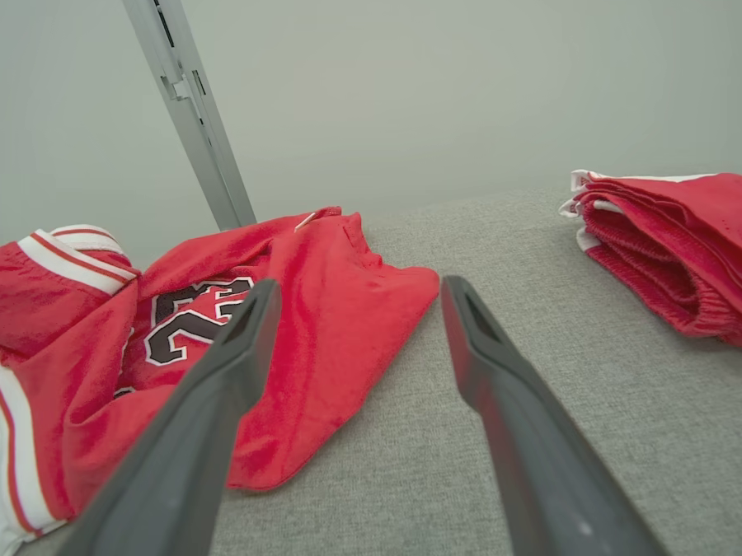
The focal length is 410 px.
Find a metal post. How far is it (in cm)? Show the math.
Location: (190, 103)
Edges: (164, 99), (208, 82)
Size in the image = sqrt((208 - 164)**2 + (99 - 82)**2) = 47 px
True size ~ 7.5 cm
Depth = focal length * true size / size in the image = 410 * 7.5 / 47 = 65.4 cm
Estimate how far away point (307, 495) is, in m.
0.175
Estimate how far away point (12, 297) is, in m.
0.226
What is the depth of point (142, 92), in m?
0.614
